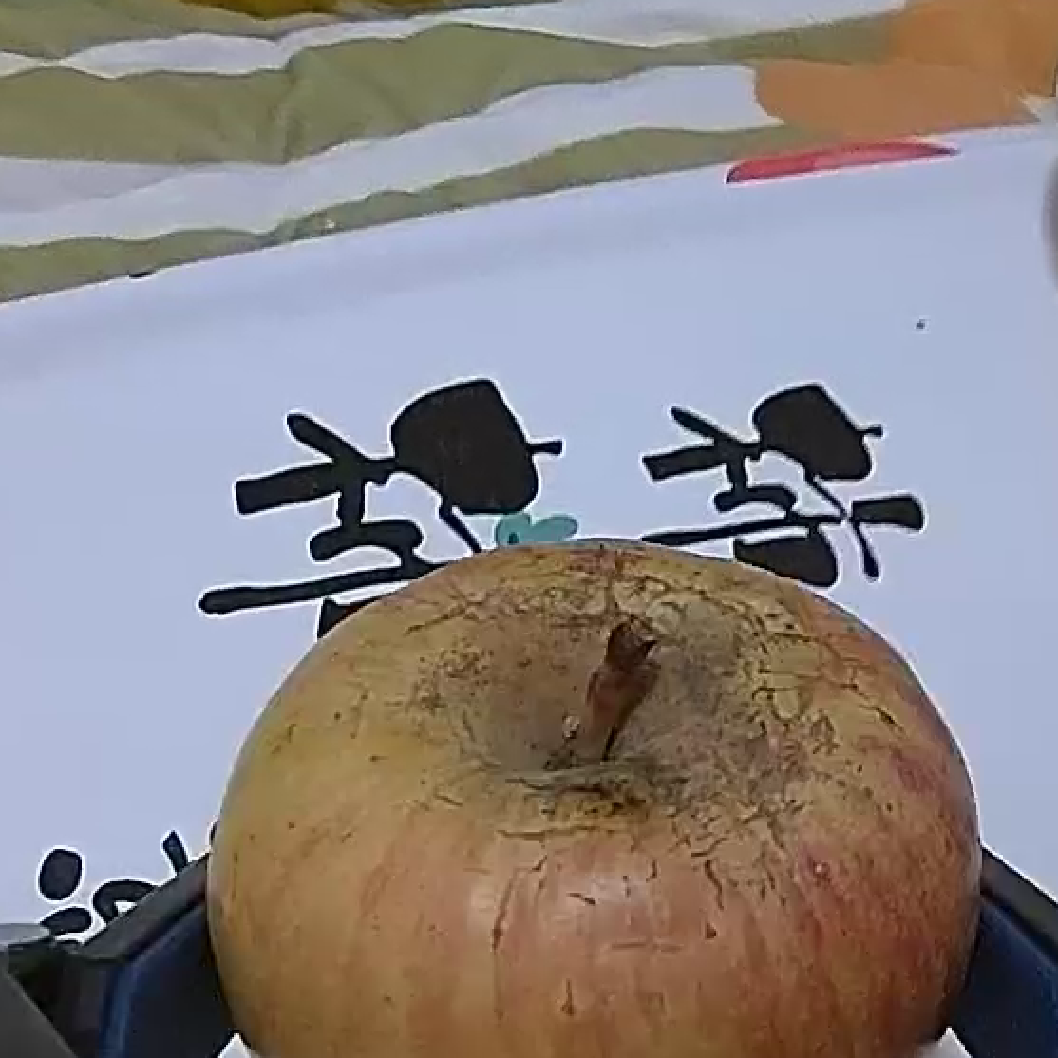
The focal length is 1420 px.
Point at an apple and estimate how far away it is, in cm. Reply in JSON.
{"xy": [589, 901], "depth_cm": 10.1}
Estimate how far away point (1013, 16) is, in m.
0.71
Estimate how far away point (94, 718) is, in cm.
23.0
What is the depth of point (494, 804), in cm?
10.7
